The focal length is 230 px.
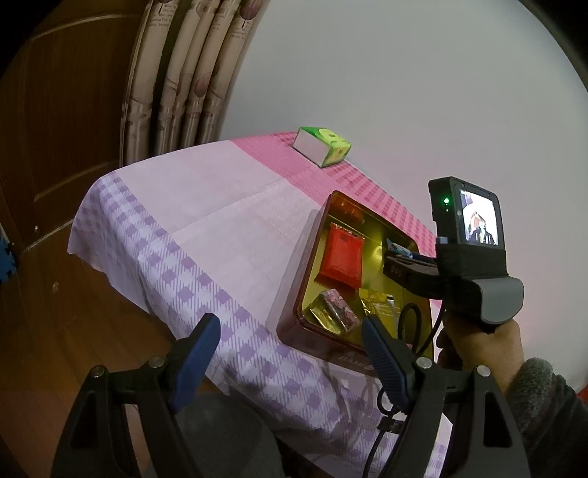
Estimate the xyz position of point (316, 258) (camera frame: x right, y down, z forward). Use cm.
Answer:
(3.6, 0.6, 29.7)

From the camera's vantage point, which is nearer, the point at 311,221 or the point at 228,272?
the point at 228,272

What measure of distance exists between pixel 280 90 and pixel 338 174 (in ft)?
1.234

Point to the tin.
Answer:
(294, 291)

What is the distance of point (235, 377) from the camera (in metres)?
0.174

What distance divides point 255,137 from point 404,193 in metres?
0.421

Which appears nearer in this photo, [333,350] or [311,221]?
[333,350]

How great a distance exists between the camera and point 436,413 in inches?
1.73

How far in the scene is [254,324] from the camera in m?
0.204

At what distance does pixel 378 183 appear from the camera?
1.935 feet

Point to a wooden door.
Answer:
(55, 147)

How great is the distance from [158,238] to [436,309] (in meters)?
0.446

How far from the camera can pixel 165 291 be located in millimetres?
188

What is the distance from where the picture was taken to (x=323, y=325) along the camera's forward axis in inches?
8.60

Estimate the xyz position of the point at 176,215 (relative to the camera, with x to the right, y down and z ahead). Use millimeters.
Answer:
(-136, -46, 245)

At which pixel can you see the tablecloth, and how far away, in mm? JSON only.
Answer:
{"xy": [206, 228], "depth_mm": 252}

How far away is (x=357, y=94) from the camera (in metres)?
0.488

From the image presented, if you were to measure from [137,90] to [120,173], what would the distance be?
17.78 inches

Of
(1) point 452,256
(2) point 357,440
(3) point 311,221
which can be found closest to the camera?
(1) point 452,256

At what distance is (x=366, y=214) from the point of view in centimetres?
34.8
